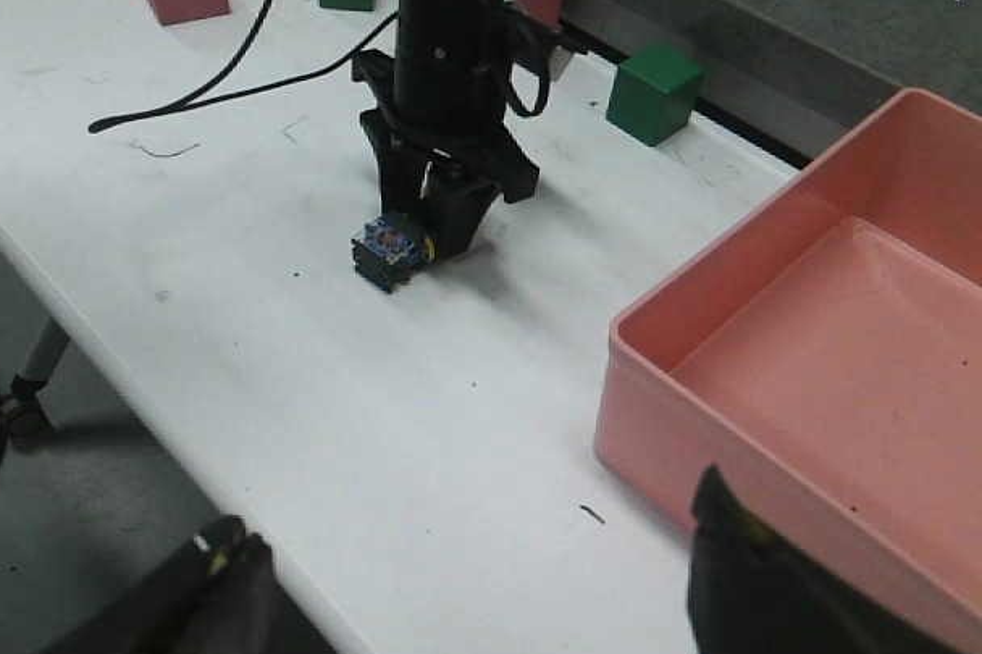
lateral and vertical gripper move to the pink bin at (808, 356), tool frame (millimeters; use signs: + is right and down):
[+208, +105]
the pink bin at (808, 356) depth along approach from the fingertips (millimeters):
363
